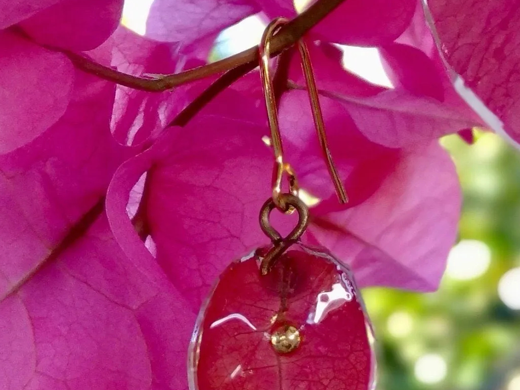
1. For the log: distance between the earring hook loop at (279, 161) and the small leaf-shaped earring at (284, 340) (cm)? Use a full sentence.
The segment joining the earring hook loop at (279, 161) and the small leaf-shaped earring at (284, 340) has a length of 1.9 centimetres.
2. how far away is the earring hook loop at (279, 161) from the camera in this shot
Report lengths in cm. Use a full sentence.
Along the camera's viewing axis, the earring hook loop at (279, 161) is 21.7 centimetres out.
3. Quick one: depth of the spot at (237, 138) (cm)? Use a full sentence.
The distance from the camera to the spot at (237, 138) comes out to 23.0 centimetres.
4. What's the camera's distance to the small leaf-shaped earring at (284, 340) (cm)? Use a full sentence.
The distance from the camera to the small leaf-shaped earring at (284, 340) is 20.7 centimetres.
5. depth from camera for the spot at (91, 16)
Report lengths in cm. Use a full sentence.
The photo places the spot at (91, 16) at a depth of 21.6 centimetres.
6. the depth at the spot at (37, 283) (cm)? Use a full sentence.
The spot at (37, 283) appears at a camera distance of 21.9 centimetres.
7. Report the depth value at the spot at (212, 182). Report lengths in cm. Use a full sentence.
The spot at (212, 182) is at a depth of 22.9 centimetres.
